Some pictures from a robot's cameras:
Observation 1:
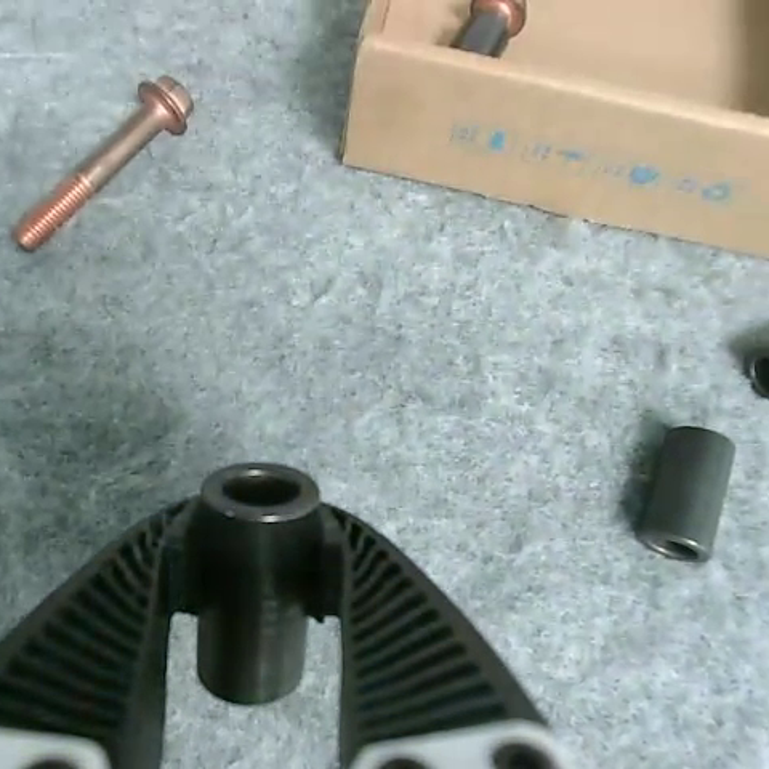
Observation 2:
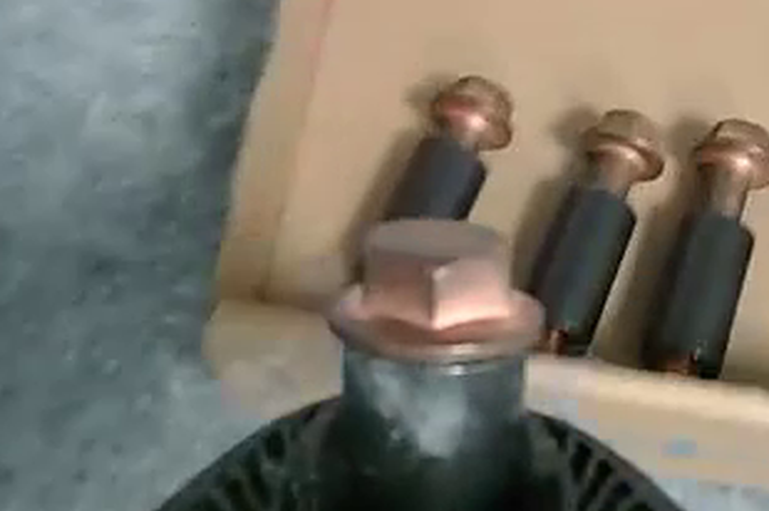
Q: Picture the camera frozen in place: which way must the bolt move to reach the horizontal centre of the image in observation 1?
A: right
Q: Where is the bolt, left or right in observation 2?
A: right
